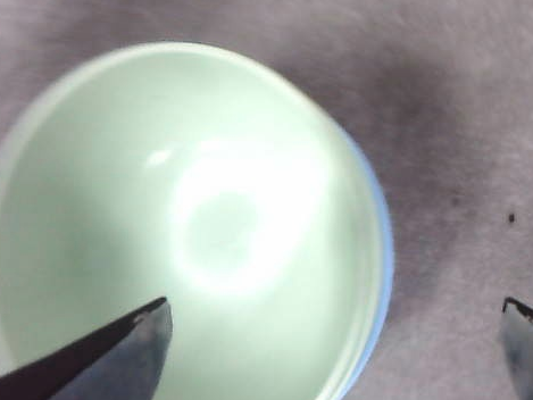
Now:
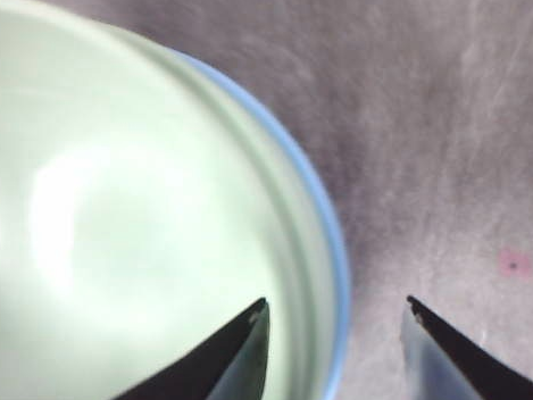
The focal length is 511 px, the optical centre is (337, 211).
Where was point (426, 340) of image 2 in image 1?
on the gripper
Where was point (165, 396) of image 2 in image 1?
on the gripper
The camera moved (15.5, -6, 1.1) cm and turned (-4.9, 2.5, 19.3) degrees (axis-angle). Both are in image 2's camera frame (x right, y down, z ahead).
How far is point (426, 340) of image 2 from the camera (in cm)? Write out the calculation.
Match in image 1: it moves with the camera, so can't triangulate
Depth ≈ 10.6 cm
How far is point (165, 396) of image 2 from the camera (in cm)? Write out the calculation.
Match in image 1: it moves with the camera, so can't triangulate
Depth ≈ 8.2 cm
